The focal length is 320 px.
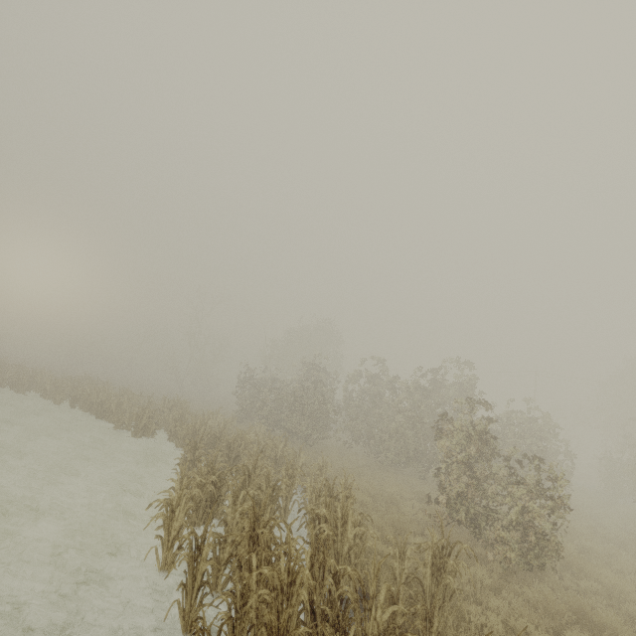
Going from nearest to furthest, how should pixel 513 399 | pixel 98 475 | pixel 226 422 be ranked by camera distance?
pixel 98 475 → pixel 226 422 → pixel 513 399

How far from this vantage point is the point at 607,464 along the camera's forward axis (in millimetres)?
22625

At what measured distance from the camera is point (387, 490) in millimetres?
13492

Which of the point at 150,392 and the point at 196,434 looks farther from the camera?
the point at 150,392

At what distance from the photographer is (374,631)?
4.22 m

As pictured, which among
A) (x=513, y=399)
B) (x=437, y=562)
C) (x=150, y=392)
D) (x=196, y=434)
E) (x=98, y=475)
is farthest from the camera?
(x=150, y=392)

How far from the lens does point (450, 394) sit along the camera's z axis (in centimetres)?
1900

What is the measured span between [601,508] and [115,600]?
25.7 m

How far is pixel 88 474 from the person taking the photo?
38.4 feet

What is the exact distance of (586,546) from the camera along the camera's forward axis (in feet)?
37.0

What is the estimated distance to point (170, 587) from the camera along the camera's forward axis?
6.21 meters

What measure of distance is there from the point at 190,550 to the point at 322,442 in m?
18.2

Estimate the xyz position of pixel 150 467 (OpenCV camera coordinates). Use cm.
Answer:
(-707, 632, 1343)

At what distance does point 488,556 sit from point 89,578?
9181 mm

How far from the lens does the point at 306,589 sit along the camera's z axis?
4742 millimetres

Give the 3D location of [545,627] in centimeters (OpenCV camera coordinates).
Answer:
(420, 573, 588)

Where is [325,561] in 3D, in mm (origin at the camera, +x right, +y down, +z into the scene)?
(111, 3635, 4738)

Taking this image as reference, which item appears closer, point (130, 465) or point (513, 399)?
point (130, 465)

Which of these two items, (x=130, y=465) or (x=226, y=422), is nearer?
(x=130, y=465)

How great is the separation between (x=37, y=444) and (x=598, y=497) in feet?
112
